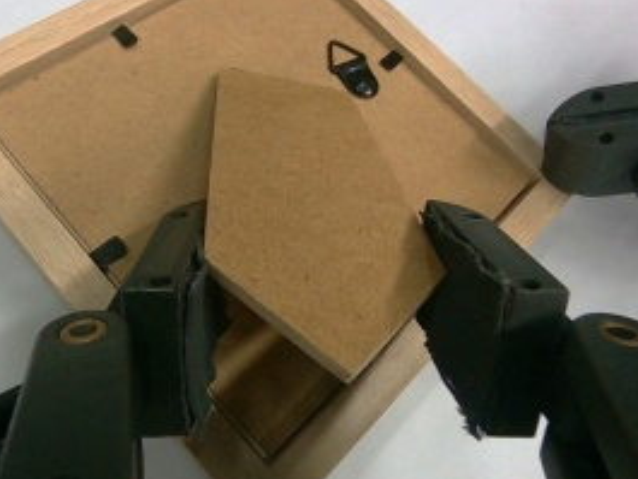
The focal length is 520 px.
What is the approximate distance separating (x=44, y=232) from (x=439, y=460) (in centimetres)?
11.3

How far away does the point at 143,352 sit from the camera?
0.07 meters

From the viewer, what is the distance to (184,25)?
0.14m

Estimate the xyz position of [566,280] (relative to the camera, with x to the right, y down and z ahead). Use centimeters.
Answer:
(7.9, 1.3, 17.5)

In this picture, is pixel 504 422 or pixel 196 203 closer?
pixel 504 422

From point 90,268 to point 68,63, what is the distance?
0.05 meters

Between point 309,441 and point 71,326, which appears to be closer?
point 71,326

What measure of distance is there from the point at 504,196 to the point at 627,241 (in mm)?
73

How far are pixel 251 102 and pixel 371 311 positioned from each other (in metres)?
0.06

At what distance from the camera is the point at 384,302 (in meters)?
0.08

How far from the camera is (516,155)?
14.6 cm

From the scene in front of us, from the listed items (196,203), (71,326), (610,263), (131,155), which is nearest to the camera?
(71,326)

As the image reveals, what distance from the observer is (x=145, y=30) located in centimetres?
13.1

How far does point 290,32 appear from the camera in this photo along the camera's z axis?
14.4 cm

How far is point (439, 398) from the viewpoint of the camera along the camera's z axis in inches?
5.83

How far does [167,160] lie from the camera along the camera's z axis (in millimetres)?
121

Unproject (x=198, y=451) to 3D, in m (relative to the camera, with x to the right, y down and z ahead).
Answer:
(-0.023, 0.041, 0.100)

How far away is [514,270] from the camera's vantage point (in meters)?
0.07

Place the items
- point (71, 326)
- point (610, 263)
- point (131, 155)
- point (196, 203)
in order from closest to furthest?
point (71, 326) < point (196, 203) < point (131, 155) < point (610, 263)

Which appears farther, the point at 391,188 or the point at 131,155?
the point at 131,155

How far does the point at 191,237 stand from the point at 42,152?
0.188ft

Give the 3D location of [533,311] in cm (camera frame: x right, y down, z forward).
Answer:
(2.7, 0.9, 6.9)

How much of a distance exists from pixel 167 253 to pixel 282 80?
0.07 m
